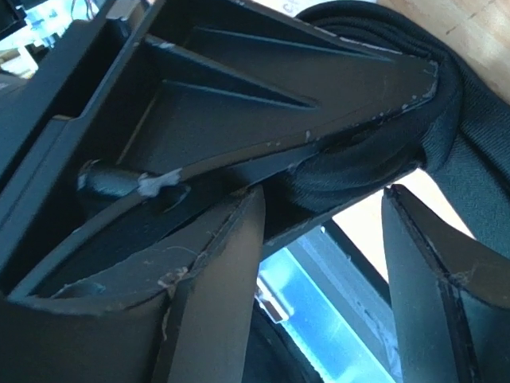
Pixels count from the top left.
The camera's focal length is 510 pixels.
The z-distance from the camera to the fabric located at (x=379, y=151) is 14.4 cm.
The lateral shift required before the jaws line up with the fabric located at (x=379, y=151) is 1.7 cm right.
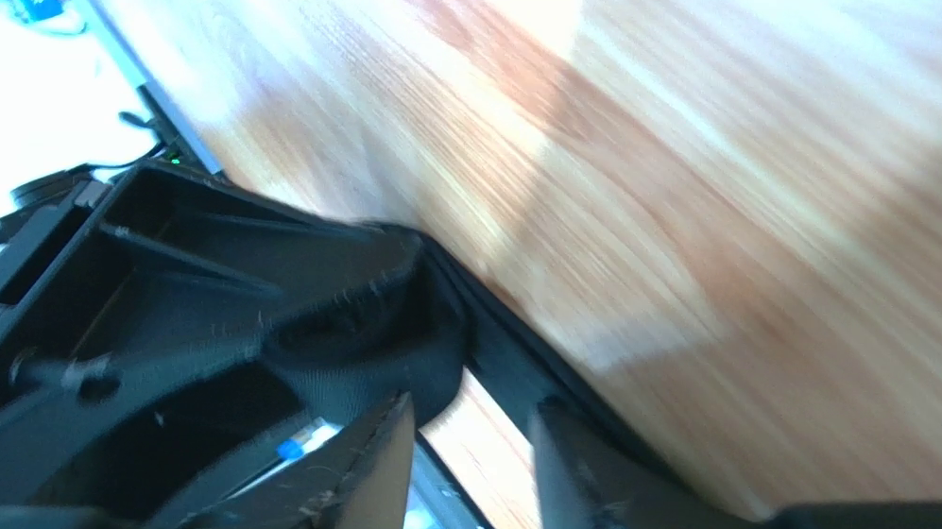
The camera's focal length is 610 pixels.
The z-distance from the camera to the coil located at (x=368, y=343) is 15.4 cm.
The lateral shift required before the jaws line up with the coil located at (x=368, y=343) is 2.6 cm left.
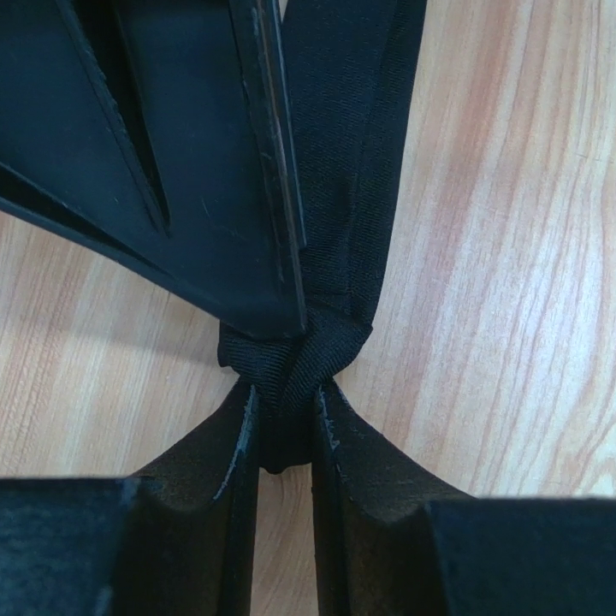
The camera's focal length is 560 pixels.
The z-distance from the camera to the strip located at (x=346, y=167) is 15.9 cm.
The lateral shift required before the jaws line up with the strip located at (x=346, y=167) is 1.6 cm right.
